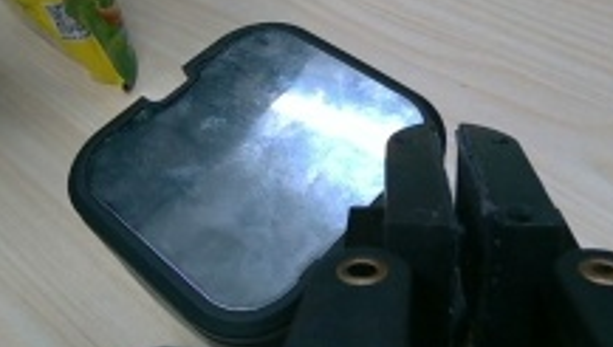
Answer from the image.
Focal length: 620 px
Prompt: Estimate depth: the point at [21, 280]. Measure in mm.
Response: 244 millimeters or so.

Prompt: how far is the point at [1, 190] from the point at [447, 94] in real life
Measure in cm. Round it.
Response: It comes to 19 centimeters.

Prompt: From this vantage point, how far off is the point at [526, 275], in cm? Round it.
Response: That's 7 centimeters.

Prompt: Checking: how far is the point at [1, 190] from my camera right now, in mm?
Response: 272 millimeters from the camera.

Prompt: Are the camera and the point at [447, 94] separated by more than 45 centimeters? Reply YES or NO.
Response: NO

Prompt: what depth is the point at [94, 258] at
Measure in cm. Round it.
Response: Its depth is about 24 centimeters.

